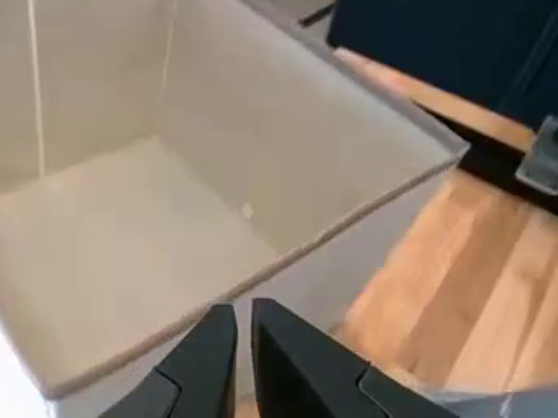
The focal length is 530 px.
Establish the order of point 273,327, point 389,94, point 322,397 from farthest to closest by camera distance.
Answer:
point 389,94 → point 273,327 → point 322,397

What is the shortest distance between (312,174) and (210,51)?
0.469ft

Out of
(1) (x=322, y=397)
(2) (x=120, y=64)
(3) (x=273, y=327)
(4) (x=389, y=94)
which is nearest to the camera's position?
(1) (x=322, y=397)

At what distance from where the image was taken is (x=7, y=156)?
43.5 centimetres

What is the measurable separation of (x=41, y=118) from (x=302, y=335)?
1.377ft

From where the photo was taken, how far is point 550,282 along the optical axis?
1.897 ft

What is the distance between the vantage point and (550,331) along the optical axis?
527 mm

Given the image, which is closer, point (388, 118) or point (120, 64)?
point (388, 118)

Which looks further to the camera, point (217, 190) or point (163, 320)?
point (217, 190)

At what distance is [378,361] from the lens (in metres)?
0.459

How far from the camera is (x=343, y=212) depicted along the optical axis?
1.388 feet

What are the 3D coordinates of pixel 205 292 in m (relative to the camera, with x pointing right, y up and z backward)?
(-0.062, -0.070, -0.440)

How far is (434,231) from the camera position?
60.2 centimetres

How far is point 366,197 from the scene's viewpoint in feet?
1.323

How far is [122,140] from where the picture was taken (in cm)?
52.4

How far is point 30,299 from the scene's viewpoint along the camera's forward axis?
38.9 cm

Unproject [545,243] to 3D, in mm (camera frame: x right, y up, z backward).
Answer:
(288, -39, -626)

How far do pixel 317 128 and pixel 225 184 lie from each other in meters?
0.130

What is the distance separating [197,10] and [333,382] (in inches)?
17.33

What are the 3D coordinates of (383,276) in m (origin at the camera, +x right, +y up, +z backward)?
(0.099, -0.066, -0.534)

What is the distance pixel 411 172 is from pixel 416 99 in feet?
1.596

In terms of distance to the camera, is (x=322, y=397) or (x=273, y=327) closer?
(x=322, y=397)
